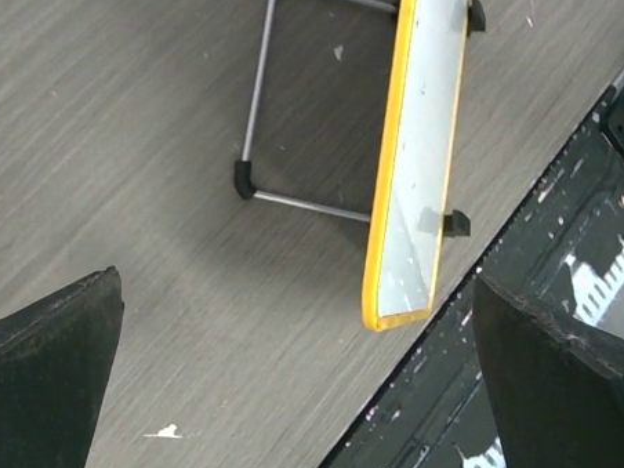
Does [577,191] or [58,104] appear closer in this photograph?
[58,104]

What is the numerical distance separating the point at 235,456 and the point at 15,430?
31.9 cm

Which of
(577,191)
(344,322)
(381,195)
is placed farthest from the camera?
(577,191)

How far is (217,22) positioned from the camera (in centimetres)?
38.6

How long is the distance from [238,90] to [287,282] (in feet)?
0.436

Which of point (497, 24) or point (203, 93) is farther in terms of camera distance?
point (497, 24)

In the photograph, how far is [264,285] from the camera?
401mm

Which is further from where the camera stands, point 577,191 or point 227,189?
point 577,191

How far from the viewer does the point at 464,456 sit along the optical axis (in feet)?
1.516

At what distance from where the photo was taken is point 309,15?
1.356ft

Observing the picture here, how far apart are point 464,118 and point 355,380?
218 mm

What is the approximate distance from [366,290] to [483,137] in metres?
0.291

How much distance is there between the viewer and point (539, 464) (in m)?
0.110

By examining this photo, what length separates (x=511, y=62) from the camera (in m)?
0.487

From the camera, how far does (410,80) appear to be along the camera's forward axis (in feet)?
0.796

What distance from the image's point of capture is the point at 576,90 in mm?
517

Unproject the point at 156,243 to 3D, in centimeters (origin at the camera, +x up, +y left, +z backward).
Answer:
(-0.6, 9.7, -37.2)

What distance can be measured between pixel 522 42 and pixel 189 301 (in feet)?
1.124

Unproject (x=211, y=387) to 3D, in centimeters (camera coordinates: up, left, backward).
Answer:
(-9.8, 6.4, -38.7)

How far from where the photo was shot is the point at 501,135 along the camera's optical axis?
48.3 centimetres

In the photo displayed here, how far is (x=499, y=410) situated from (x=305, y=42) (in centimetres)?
33.2

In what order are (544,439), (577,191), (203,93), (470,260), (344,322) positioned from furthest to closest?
(577,191) → (470,260) → (344,322) → (203,93) → (544,439)

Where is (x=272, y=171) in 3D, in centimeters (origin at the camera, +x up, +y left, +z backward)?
(4.2, 2.7, -40.3)
